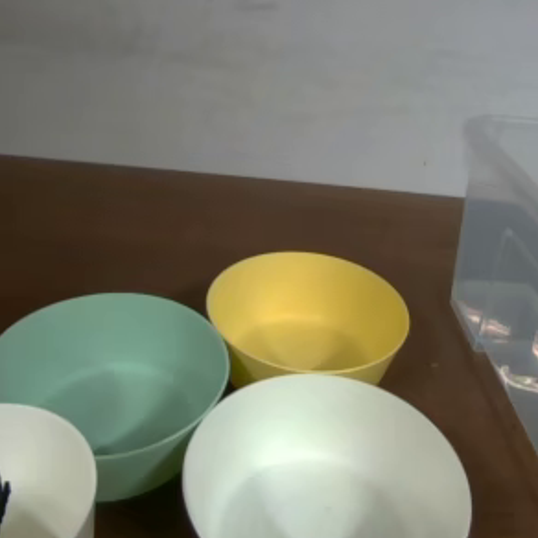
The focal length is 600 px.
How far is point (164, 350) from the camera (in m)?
0.343
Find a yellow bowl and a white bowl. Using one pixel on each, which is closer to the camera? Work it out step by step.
Yellow bowl: at (310, 315), depth ≈ 40.9 cm
White bowl: at (330, 491), depth ≈ 28.8 cm
Comparison: 28.8 < 40.9
Answer: white bowl
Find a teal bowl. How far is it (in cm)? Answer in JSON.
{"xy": [113, 360], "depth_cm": 34.8}
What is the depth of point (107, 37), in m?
0.560
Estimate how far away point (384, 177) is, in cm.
62.4
